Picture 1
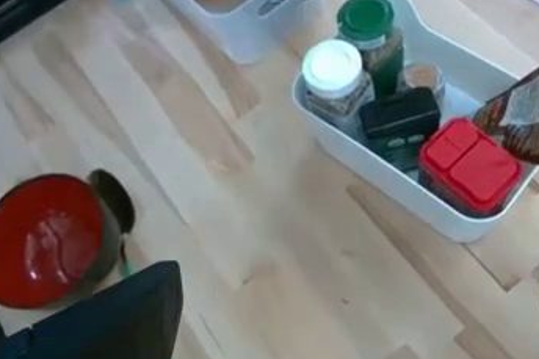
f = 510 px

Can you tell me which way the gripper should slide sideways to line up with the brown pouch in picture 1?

right

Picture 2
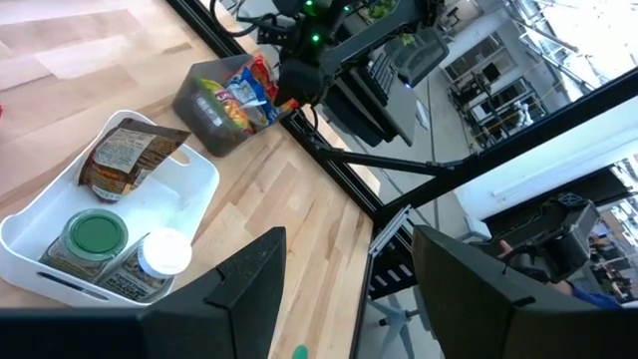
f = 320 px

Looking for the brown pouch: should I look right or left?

left

